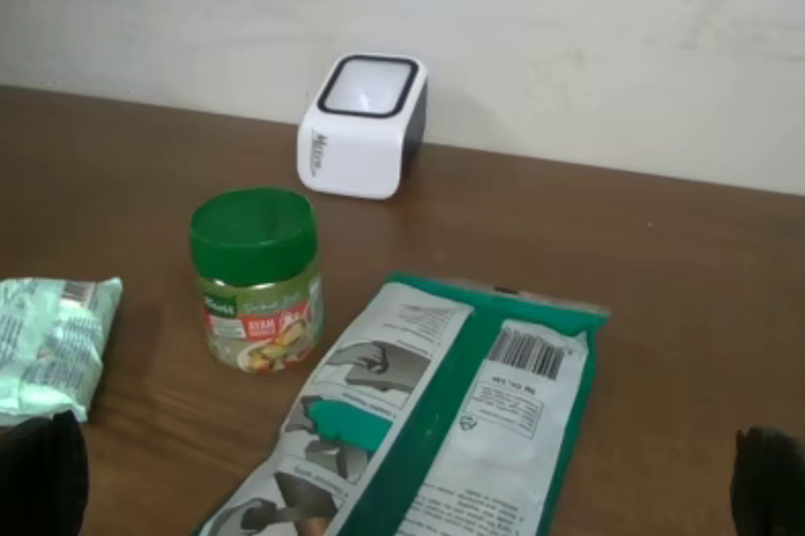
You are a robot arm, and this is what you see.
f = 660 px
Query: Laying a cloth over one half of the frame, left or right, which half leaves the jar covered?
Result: Left.
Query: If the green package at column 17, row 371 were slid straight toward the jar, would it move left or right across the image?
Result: Right.
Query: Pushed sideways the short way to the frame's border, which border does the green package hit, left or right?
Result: Left.
